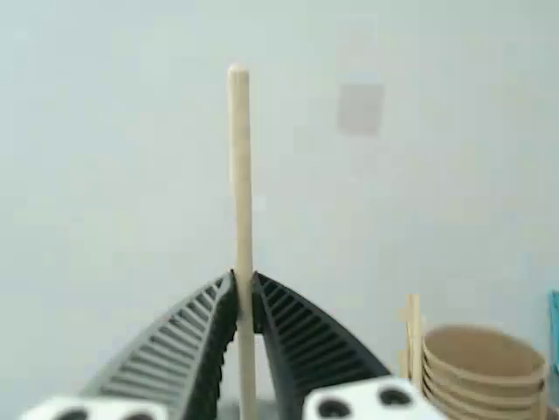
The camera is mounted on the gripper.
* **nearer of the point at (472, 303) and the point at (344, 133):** The point at (344, 133)
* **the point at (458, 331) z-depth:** 0.272m
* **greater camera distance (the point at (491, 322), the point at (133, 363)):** The point at (491, 322)
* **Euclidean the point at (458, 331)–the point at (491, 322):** 0.336m
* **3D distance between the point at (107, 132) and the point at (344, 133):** 0.259m
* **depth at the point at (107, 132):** 0.422m
